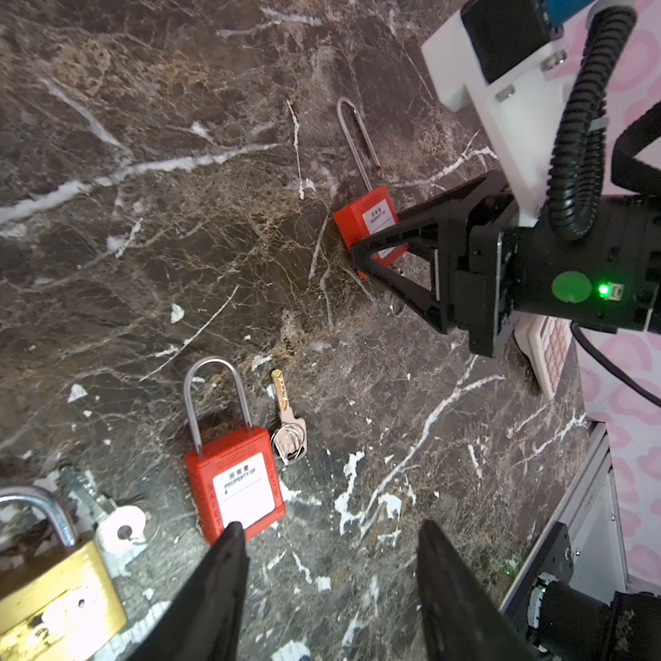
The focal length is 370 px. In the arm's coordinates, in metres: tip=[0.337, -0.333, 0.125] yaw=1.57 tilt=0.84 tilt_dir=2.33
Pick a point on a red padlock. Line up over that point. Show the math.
Red padlock: pixel (231, 469)
Where the gripper would land: (187, 461)
Gap right in the image ≈ 0.019 m
Gap up in the image ≈ -0.006 m
Image right, in the arm's axes = (cos(yaw), sin(yaw)) = (cos(1.57), sin(1.57)) = (0.001, 1.000)
Image up, in the arm's axes = (-sin(yaw), cos(yaw)) = (-1.000, 0.001)
Move = gap right * image right + gap up * image up = 0.019 * (0.001, 1.000) + (-0.006) * (-1.000, 0.001) = (0.006, 0.019) m
New position = tip + move = (0.337, -0.333) + (0.006, 0.019) = (0.343, -0.314) m
Distance to move = sqrt(0.006^2 + 0.019^2) = 0.01992 m
Lined up before moving (within 0.02 m)? 0.01992 < 0.02, so yes
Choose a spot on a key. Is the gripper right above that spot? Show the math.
Key: pixel (290, 437)
Where the gripper would land: (187, 461)
Gap right in the image ≈ 0.063 m
Gap up in the image ≈ 0.001 m
Image right, in the arm's axes = (cos(yaw), sin(yaw)) = (cos(1.57), sin(1.57)) = (0.001, 1.000)
Image up, in the arm's axes = (-sin(yaw), cos(yaw)) = (-1.000, 0.001)
Move = gap right * image right + gap up * image up = 0.063 * (0.001, 1.000) + 0.001 * (-1.000, 0.001) = (-0.001, 0.063) m
New position = tip + move = (0.337, -0.333) + (-0.001, 0.063) = (0.336, -0.270) m
Distance to move = sqrt((-0.001)^2 + 0.063^2) = 0.063 m
Lined up (within 0.02 m)? 0.063 >= 0.02, so no
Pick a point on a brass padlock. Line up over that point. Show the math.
Brass padlock: pixel (52, 613)
Where the gripper would land: (187, 461)
Gap right in the image ≈ -0.049 m
Gap up in the image ≈ -0.044 m
Image right, in the arm's axes = (cos(yaw), sin(yaw)) = (cos(1.57), sin(1.57)) = (0.001, 1.000)
Image up, in the arm's axes = (-sin(yaw), cos(yaw)) = (-1.000, 0.001)
Move = gap right * image right + gap up * image up = -0.049 * (0.001, 1.000) + (-0.044) * (-1.000, 0.001) = (0.044, -0.049) m
New position = tip + move = (0.337, -0.333) + (0.044, -0.049) = (0.381, -0.382) m
Distance to move = sqrt(0.044^2 + (-0.049)^2) = 0.066 m
Lined up before moving (within 0.02 m)? 0.066 >= 0.02, so no
